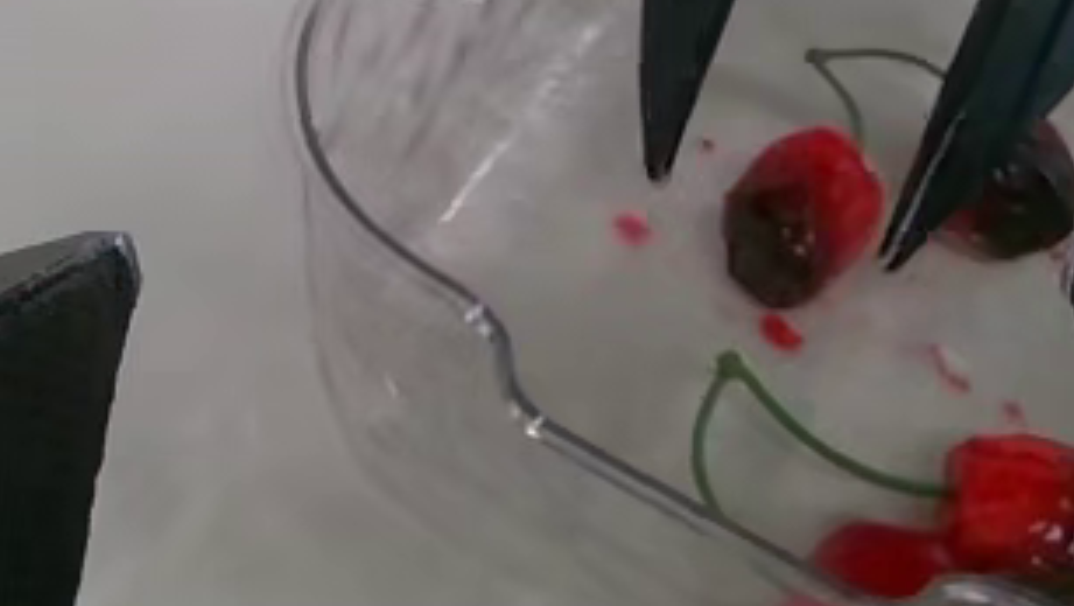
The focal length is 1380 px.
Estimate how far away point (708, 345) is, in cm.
23.8
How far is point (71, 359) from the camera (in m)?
0.086
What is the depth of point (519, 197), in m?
0.255
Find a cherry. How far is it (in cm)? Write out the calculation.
Pixel: (802, 211)
Edge pixels: (731, 271), (864, 157)
Apparent size = sqrt((864 - 731)^2 + (271 - 157)^2) = 175 px
Real size: about 3.0 cm
Depth = focal length * real size / apparent size = 1380 * 3.0 / 175 = 23.7 cm
